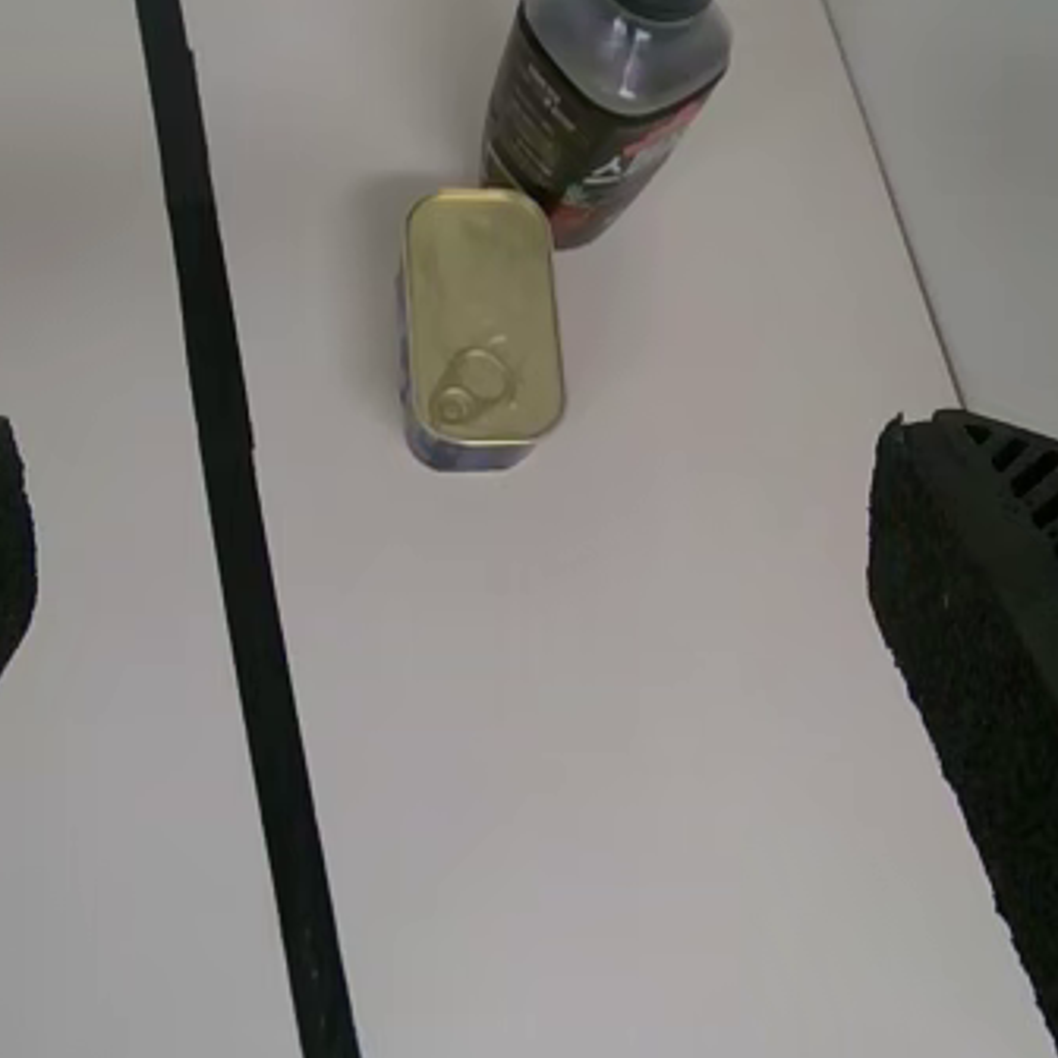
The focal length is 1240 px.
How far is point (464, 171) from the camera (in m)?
0.528
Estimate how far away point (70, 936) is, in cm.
39.6
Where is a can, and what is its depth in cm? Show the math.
Pixel: (480, 316)
Edge pixels: (401, 330), (555, 330)
Size in the image = 555 − 401 = 154 px
Actual size ≈ 5.7 cm
Distance from the camera = focal length × actual size ÷ size in the image = 1240 × 5.7 ÷ 154 = 45.9 cm
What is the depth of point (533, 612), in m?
0.467
